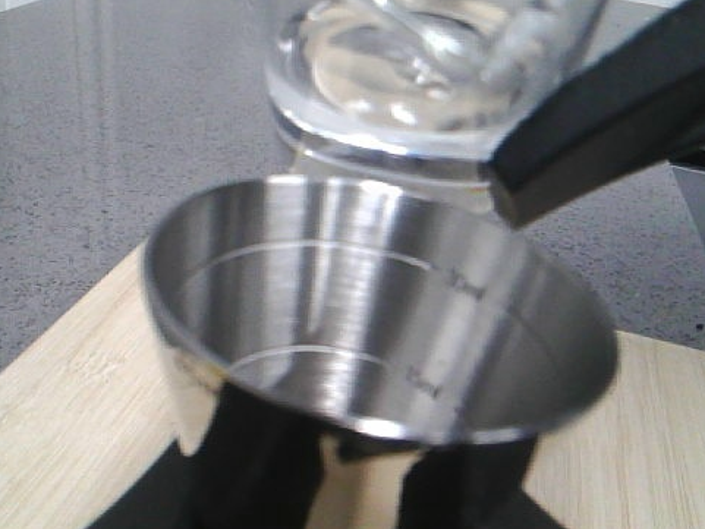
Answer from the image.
> Please tell me the depth of the surface at 69,374 as seen from the camera. In inches, please. Answer in JSON.
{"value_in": 10.4}
> Where along the depth axis is the surface at 5,352, counting from the camera (inches)? Answer in JSON.
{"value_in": 11.5}
> which one is more distant the surface at 56,273 or the surface at 397,302
Answer in JSON.
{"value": "surface at 56,273"}
> distance from camera to the surface at 56,339 (inches)? Answer in JSON.
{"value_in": 10.9}
> Taking 6.7 inches as the threshold, is the surface at 516,135 beyond it from the camera? Answer in JSON.
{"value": false}
> In this image, is the surface at 182,207 over 7.8 inches away from the camera? Answer in JSON.
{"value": false}
